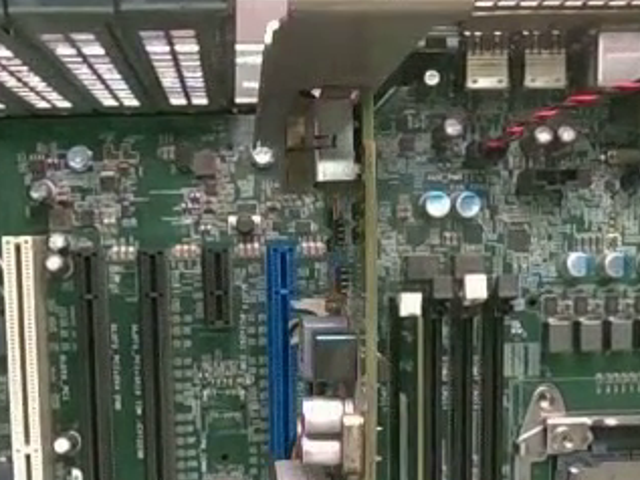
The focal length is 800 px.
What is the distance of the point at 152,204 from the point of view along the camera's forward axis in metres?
0.26

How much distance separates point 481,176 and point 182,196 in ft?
0.32

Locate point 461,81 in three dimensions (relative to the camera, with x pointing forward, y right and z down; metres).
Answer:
(0.262, 0.044, -0.050)

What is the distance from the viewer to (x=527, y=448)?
0.865 feet

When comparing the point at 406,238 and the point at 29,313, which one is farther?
the point at 406,238

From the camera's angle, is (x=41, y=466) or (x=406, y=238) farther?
(x=406, y=238)

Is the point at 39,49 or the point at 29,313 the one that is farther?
the point at 29,313

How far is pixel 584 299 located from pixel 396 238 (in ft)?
0.22

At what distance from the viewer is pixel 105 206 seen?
0.26 meters

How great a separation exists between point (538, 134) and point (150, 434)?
15.5 centimetres

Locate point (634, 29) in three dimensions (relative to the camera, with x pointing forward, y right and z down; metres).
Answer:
(0.243, 0.090, -0.060)

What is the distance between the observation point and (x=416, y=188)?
265 mm

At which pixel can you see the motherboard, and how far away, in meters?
(124,198), 0.255 meters

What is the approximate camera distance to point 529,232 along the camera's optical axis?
0.27m

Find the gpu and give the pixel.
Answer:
(366,438)

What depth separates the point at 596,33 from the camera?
245 mm

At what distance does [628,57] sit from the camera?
0.24 metres

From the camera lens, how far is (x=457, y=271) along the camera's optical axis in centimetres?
26.0
